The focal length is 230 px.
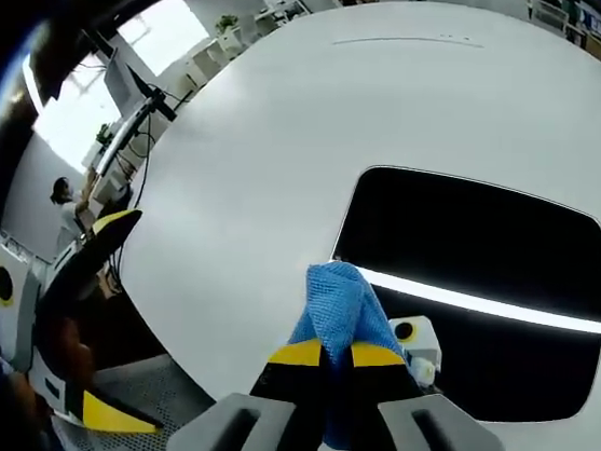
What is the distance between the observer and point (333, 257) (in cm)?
15.5

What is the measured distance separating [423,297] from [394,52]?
388 mm

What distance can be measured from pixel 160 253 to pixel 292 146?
22.1 centimetres

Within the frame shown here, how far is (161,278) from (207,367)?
0.444ft

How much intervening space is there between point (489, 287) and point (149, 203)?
0.483 m

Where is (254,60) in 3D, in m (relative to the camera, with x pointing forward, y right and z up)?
(0.535, -0.150, 0.489)

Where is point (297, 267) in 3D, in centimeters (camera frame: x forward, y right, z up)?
(17.0, -0.3, -3.1)

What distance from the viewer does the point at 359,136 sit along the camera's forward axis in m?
0.207

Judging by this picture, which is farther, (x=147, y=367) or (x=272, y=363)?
(x=147, y=367)

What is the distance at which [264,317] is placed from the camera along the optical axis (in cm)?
16.2

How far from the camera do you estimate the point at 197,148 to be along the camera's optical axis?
1.159 feet

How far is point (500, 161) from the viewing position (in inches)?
5.24

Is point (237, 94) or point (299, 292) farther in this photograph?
point (237, 94)

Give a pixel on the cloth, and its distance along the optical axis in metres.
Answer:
(340, 308), 0.102 metres

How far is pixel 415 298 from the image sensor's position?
4.68 inches

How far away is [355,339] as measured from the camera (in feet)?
0.328

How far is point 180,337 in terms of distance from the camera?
189 millimetres

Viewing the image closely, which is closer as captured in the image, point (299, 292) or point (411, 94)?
point (299, 292)

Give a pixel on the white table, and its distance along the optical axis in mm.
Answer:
(289, 139), 247 mm
